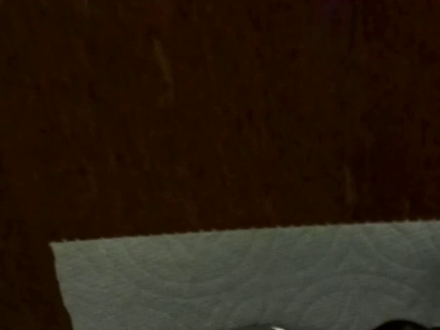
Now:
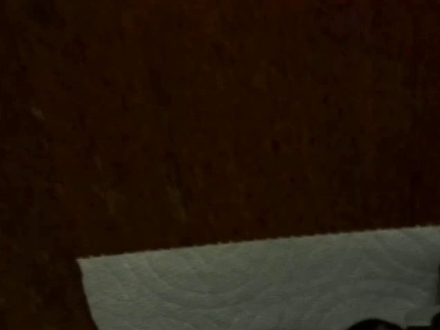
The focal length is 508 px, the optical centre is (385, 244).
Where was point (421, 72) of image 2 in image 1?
out of view
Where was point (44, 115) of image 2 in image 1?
out of view
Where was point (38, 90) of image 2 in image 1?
out of view
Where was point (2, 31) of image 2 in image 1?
out of view
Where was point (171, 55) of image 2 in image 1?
out of view
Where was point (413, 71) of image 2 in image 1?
out of view
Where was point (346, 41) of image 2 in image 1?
out of view
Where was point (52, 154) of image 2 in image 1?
out of view
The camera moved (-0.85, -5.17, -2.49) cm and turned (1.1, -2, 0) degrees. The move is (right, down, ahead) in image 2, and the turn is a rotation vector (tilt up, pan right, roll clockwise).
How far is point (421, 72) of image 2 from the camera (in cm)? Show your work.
Match in image 1: out of view, so can't triangulate
Depth by eye ≈ 14.1 cm
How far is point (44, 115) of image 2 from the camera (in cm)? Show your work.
Match in image 1: out of view, so can't triangulate
Depth by eye ≈ 15.0 cm
